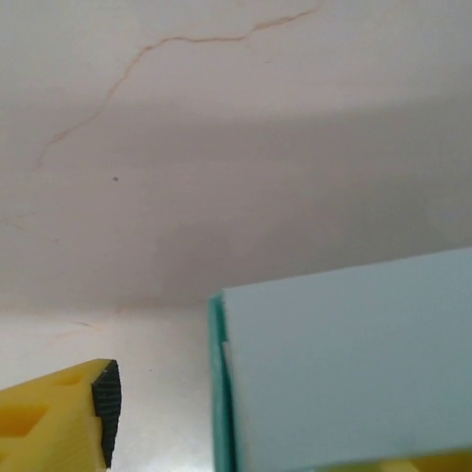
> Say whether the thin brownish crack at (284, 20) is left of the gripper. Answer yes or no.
No
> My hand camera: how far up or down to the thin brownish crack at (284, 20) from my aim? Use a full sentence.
To bring the jaws onto the thin brownish crack at (284, 20) vertically in the wrist view, the gripper should travel 83 mm up.
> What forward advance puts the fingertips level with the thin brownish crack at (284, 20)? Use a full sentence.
The along-axis distance from the fingertips to the thin brownish crack at (284, 20) works out to 110 mm.
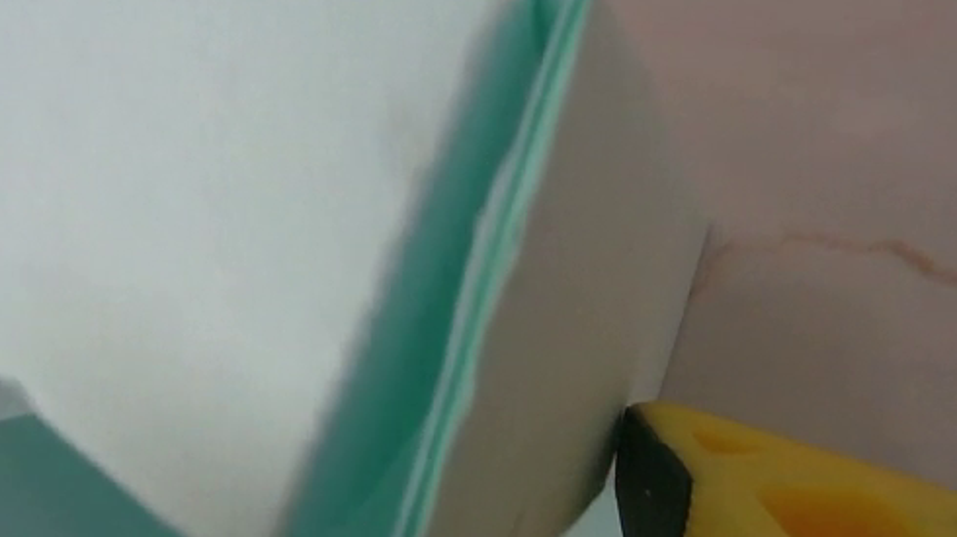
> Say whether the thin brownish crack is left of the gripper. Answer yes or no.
No
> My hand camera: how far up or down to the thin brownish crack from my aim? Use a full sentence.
To bring the jaws onto the thin brownish crack vertically in the wrist view, the gripper should travel 8 mm up.
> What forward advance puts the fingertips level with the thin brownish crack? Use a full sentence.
The along-axis distance from the fingertips to the thin brownish crack works out to 29 mm.
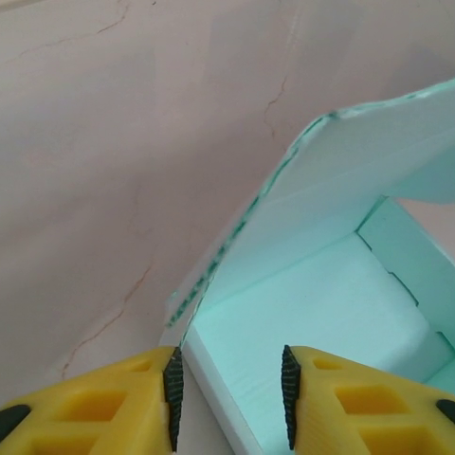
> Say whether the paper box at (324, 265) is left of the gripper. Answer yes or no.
No
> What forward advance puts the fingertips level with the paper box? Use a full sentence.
The along-axis distance from the fingertips to the paper box works out to 141 mm.
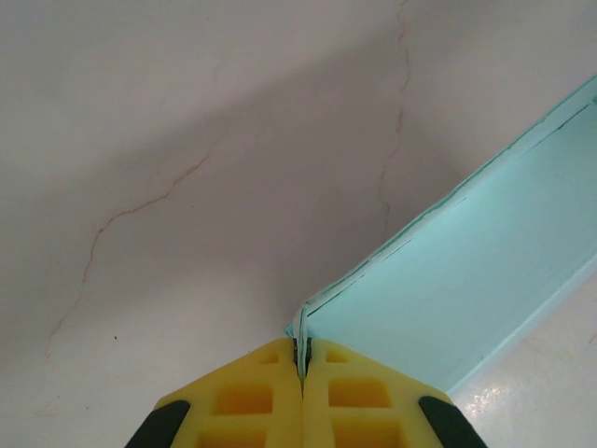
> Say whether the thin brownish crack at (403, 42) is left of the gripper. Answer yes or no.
No
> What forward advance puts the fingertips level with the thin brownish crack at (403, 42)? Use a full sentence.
The along-axis distance from the fingertips to the thin brownish crack at (403, 42) works out to 205 mm.
